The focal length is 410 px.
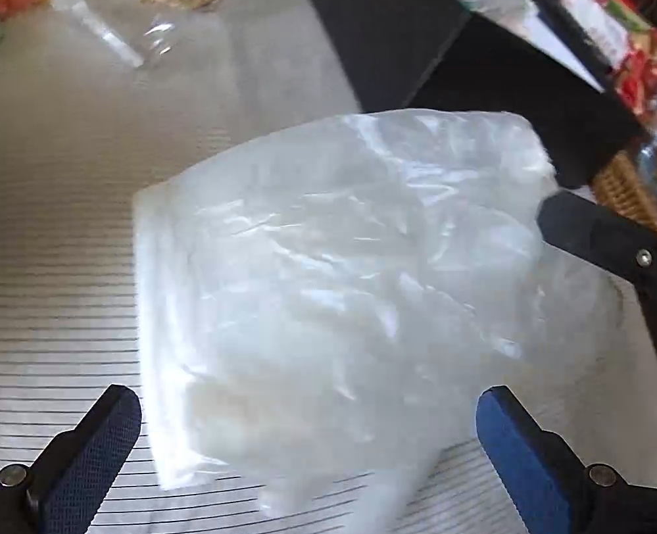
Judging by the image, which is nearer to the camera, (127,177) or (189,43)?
(127,177)

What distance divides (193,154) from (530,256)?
0.200 metres

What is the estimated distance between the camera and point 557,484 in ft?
0.207

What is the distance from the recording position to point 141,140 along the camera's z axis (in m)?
0.229

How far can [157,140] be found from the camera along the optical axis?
0.234 meters

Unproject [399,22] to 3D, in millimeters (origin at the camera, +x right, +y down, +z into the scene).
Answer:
(53, -176, 254)

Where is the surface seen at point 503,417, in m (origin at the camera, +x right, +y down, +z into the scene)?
(0.044, 0.037, 0.091)

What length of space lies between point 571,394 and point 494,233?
0.702 feet

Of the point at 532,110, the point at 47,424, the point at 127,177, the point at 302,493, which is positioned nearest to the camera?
the point at 47,424

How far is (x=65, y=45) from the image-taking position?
0.243 meters

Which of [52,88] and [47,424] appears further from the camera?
[52,88]

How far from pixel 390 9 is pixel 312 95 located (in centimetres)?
9.8

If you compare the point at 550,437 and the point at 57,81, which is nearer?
the point at 550,437

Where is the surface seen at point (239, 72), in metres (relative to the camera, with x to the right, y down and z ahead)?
(-0.071, -0.159, 0.300)

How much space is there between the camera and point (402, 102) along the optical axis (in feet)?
0.847

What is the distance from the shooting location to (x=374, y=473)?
0.187 m

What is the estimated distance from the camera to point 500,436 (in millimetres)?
91

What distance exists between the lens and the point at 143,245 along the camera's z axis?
179mm

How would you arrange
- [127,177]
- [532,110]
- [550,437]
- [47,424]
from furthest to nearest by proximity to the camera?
1. [532,110]
2. [127,177]
3. [47,424]
4. [550,437]

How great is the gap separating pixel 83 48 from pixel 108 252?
0.649 ft

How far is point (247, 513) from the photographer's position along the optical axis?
156 mm

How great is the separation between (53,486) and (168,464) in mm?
96

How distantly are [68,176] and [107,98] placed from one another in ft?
0.248
